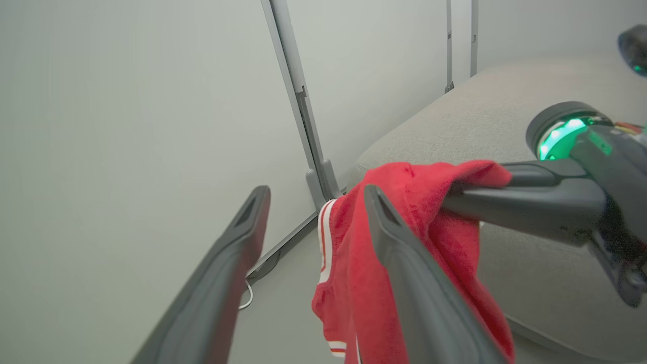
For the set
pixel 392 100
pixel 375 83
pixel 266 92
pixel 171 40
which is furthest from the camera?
pixel 392 100

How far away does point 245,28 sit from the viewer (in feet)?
1.925

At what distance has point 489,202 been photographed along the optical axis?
0.336 ft

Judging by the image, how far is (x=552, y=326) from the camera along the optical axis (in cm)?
35.2

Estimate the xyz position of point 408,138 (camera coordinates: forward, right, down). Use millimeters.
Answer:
(586, 200, -86)

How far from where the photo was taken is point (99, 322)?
48.7cm

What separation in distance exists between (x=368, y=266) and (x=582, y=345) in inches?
18.46

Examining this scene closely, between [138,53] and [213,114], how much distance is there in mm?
176

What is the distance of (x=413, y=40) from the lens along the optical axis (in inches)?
43.24

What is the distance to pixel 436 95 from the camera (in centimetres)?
138.7

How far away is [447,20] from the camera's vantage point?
1290 millimetres

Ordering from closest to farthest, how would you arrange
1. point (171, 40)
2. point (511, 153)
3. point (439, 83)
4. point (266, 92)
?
point (511, 153) < point (171, 40) < point (266, 92) < point (439, 83)

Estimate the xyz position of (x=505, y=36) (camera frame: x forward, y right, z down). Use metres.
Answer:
(1.169, 0.888, -0.673)

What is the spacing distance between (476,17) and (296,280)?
1517 mm

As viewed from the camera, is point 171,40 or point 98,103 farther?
point 171,40

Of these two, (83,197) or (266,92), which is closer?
(83,197)

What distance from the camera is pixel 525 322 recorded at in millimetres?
384

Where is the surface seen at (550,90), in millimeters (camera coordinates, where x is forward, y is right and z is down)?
(583, 554, -205)

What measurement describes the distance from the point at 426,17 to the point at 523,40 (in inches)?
18.29

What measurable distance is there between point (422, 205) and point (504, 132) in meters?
0.502

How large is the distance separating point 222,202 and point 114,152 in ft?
0.827

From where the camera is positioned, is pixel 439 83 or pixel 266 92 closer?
pixel 266 92

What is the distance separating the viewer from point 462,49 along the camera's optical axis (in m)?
1.367
